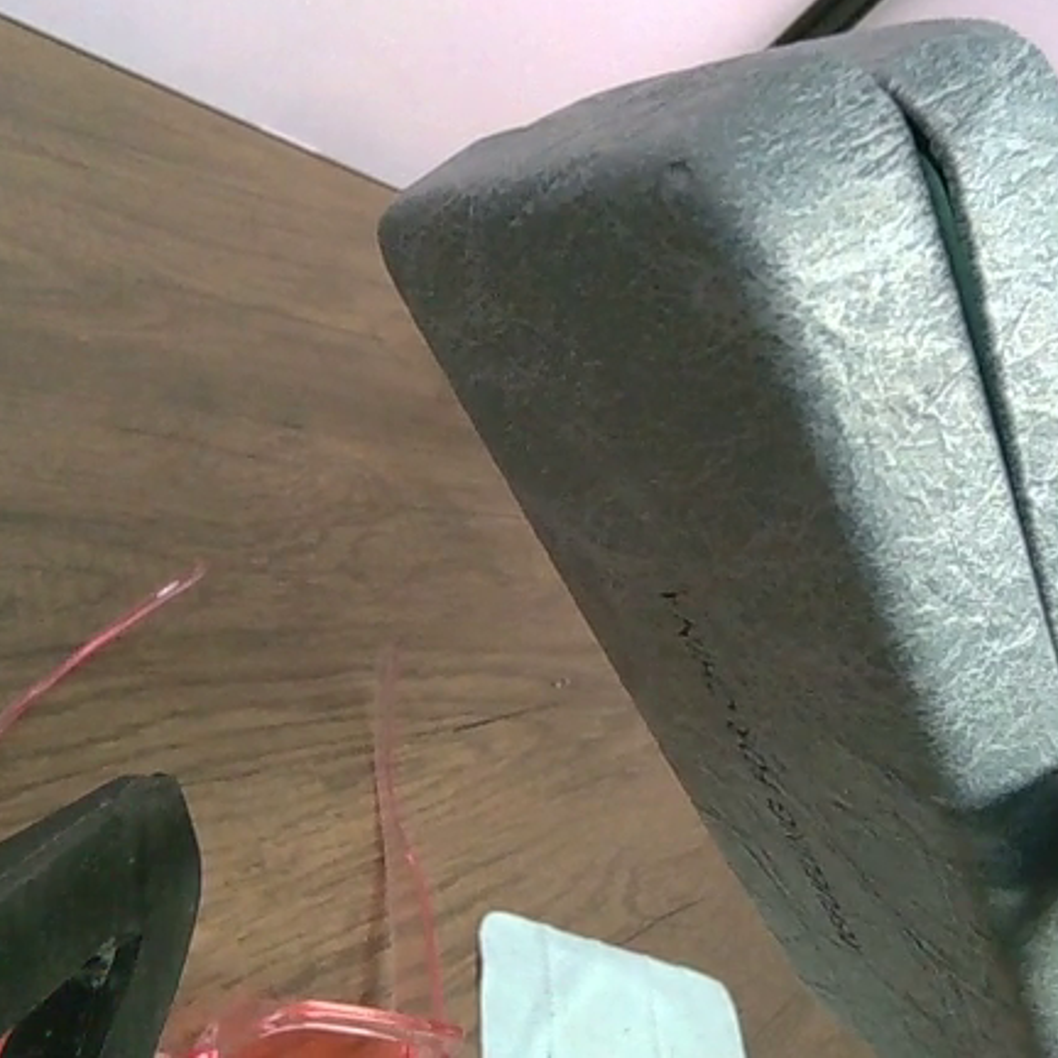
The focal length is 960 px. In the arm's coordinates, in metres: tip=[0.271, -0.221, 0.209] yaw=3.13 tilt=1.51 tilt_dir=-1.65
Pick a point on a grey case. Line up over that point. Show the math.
Grey case: at (757, 312)
Where the gripper would land: (635, 828)
Error right in the picture ≈ -0.033 m (measured parallel to the ground, though from here the point appears right of the landing spot)
Error up in the picture ≈ -0.001 m
Picture right, in the arm's axes = (cos(yaw), sin(yaw)) = (cos(3.13), sin(3.13)) = (-1.000, 0.012)
Picture up, in the arm's axes = (-sin(yaw), cos(yaw)) = (-0.012, -1.000)
Move = error right · picture right + error up · picture up = -0.033 · (-1.000, 0.012) + (-0.001) · (-0.012, -1.000) = (0.033, 0.001) m
New position = tip + move = (0.271, -0.221) + (0.033, 0.001) = (0.304, -0.220) m
Distance to move = √(0.033² + 0.001²) = 0.033 m
Lined up before the move (within 0.02 m)? 0.033 ≥ 0.02, so no
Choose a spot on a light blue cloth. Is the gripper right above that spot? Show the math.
Light blue cloth: at (562, 995)
Where the gripper would land: (635, 828)
Error right in the picture ≈ 0.165 m (measured parallel to the ground, though from here the point appears left of the landing spot)
Error up in the picture ≈ 0.138 m (measured parallel to the ground, though from here the point appears below the landing spot)
Picture right, in the arm's axes = (cos(yaw), sin(yaw)) = (cos(3.13), sin(3.13)) = (-1.000, 0.012)
Picture up, in the arm's axes = (-sin(yaw), cos(yaw)) = (-0.012, -1.000)
Move = error right · picture right + error up · picture up = 0.165 · (-1.000, 0.012) + 0.138 · (-0.012, -1.000) = (-0.167, -0.136) m
New position = tip + move = (0.271, -0.221) + (-0.167, -0.136) = (0.104, -0.357) m
Distance to move = √((-0.167)² + (-0.136)²) = 0.215 m
Lined up (within 0.02 m)? 0.215 ≥ 0.02, so no
